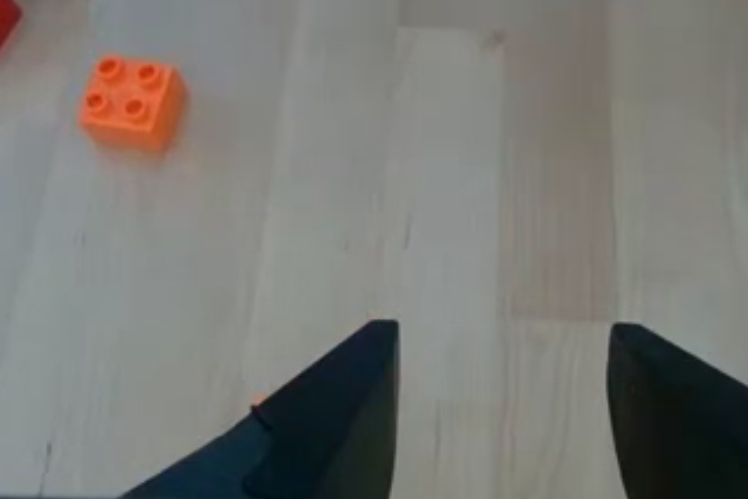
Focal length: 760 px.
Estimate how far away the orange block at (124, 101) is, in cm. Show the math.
Actual size: about 3.7 cm
Edge pixels: (85, 94), (181, 112)
Apparent size = sqrt((181 - 85)^2 + (112 - 94)^2) = 98 px
Distance from the camera = focal length * actual size / apparent size = 760 * 3.7 / 98 = 28.7 cm
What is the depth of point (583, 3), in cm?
34.1
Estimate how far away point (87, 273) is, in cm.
29.5
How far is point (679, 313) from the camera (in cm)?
28.9
